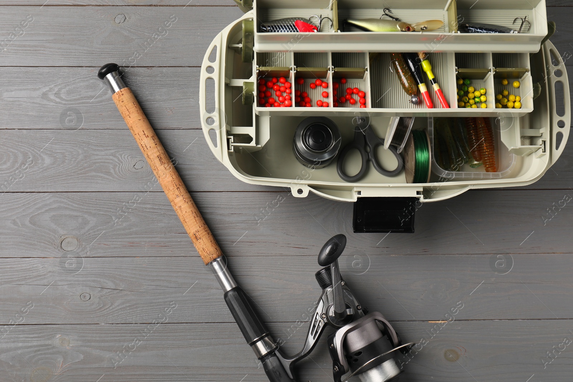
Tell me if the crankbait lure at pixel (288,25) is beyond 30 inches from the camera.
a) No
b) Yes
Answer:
a)
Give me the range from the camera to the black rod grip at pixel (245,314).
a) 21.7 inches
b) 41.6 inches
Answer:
a)
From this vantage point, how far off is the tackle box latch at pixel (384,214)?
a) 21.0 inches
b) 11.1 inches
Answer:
a)
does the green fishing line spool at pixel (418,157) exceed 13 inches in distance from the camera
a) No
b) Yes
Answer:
b)
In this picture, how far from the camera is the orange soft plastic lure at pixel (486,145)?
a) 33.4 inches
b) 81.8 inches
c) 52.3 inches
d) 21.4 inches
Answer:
d)
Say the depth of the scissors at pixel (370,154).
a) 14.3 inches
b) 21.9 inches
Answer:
b)
